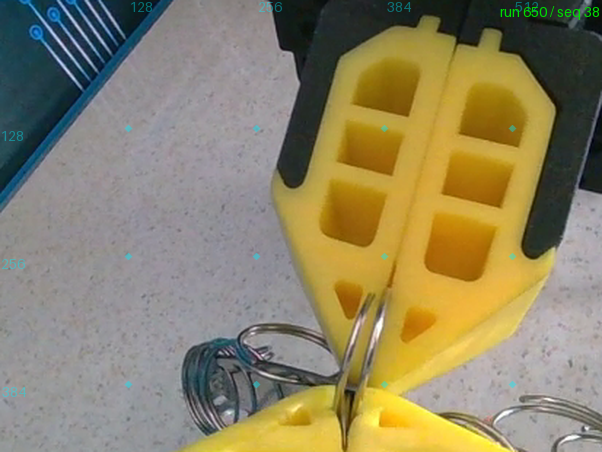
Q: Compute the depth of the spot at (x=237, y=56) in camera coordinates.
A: It's 70.1 cm away.
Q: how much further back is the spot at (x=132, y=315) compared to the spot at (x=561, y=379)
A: Approximately 15.1 cm.
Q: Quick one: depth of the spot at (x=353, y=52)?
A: Roughly 10.2 cm.
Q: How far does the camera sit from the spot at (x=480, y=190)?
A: I'd say 9.8 cm.
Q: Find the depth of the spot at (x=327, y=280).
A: Somewhere near 9.6 cm.
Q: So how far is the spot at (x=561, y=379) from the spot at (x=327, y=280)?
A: That's roughly 31.5 cm.
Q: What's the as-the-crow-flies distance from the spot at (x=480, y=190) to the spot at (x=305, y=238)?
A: Roughly 3.2 cm in a straight line.
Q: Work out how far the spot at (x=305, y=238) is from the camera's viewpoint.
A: Estimated at 9.8 cm.
